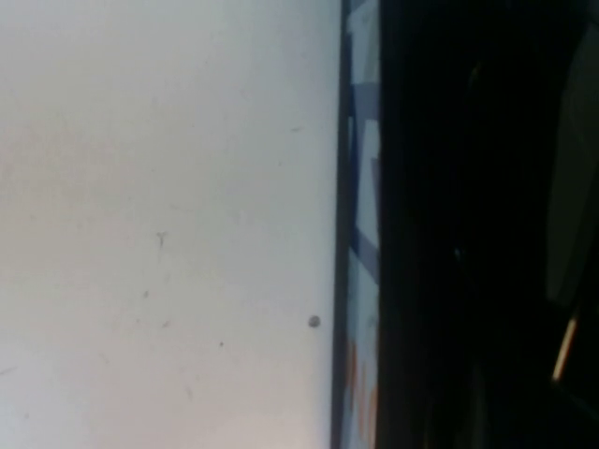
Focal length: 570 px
**How far off is point column 310, row 34 from whoever took this picture?
A: 8 centimetres B: 13 centimetres C: 5 centimetres D: 3 centimetres**
B: 13 centimetres

**Now determine: point column 258, row 413 or point column 330, row 32, which is farther from the camera?
A: point column 330, row 32 B: point column 258, row 413**
B: point column 258, row 413

**Quick one: depth of point column 253, row 228?
A: 14 centimetres B: 23 centimetres C: 9 centimetres**
A: 14 centimetres

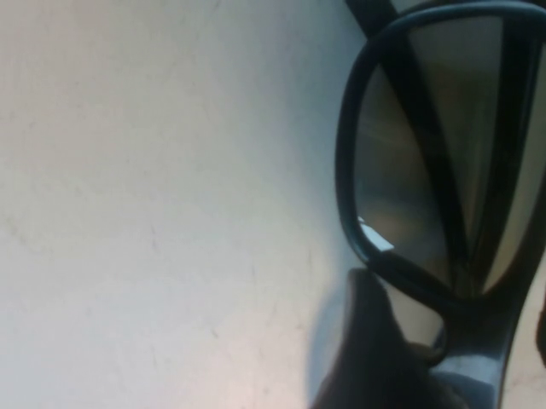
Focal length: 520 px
**How far off is point column 371, row 223 from whoever took this picture?
A: 13 centimetres B: 24 centimetres**
A: 13 centimetres

**Quick one: depth of point column 211, row 266?
A: 27 centimetres B: 4 centimetres C: 7 centimetres D: 14 centimetres**
D: 14 centimetres

